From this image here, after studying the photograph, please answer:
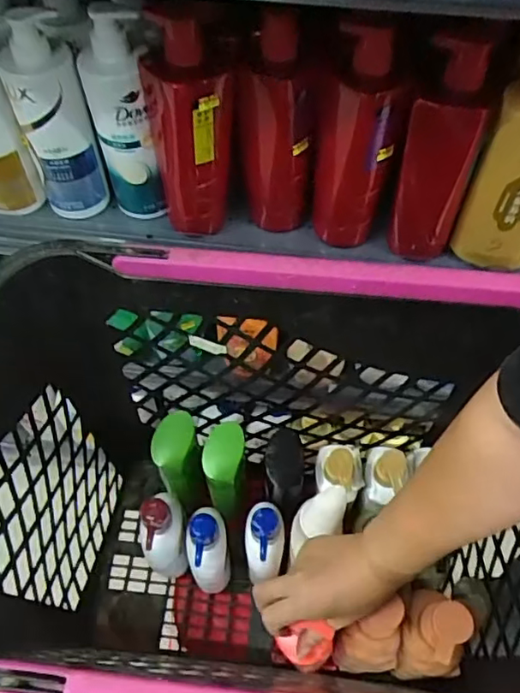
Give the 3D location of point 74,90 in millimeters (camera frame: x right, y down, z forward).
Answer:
(-186, -257, 584)

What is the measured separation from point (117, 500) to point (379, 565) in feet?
1.511

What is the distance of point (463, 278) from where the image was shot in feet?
1.731

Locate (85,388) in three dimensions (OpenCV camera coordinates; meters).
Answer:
(-0.218, 0.053, 0.723)

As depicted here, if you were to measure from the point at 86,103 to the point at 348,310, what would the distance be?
34.2cm

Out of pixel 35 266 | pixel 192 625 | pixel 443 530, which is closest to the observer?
pixel 443 530

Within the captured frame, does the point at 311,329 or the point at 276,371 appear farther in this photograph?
the point at 276,371

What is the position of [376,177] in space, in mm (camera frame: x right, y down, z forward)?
(122, -177, 610)

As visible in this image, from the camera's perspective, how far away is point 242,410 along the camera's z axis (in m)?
0.729

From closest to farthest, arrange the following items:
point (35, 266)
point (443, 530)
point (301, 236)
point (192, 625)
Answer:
point (443, 530)
point (35, 266)
point (301, 236)
point (192, 625)

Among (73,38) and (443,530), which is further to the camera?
(73,38)

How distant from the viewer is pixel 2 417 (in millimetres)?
739

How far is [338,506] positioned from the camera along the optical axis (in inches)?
23.82

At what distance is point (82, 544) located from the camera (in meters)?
0.741

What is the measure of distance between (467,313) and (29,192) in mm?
517

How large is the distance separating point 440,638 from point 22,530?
42.7 cm

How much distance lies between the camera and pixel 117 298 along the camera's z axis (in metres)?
0.583

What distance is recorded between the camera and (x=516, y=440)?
1.222 ft

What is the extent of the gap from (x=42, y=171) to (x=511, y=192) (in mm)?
504

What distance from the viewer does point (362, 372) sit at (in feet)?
2.104

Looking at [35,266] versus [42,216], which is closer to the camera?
[35,266]

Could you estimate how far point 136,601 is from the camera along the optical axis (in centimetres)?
78.2

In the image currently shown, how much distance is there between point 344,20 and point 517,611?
552 millimetres
